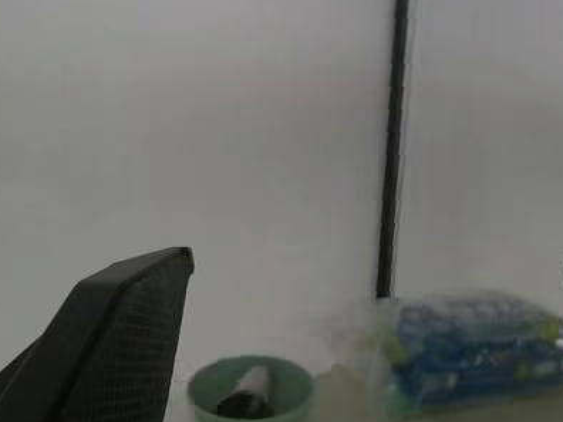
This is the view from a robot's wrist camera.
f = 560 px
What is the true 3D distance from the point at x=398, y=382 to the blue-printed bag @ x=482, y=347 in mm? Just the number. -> 111
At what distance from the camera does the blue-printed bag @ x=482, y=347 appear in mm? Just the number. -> 633
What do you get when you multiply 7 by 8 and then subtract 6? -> You get 50.
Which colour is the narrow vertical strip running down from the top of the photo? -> The narrow vertical strip is black.
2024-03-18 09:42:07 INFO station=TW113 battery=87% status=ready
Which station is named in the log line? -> The station named in the log line is TW113.
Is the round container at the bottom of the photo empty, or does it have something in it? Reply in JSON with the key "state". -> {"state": "has something in it"}
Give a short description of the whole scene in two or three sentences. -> A round green container with something inside sits at the bottom of the view, next to a blurry, shiny package with blue printing. Behind them is a plain pale surface with a dark vertical strip running down it. A dark, ridged gripper finger reaches in from the lower left.
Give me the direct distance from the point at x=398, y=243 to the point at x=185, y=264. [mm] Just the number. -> 931
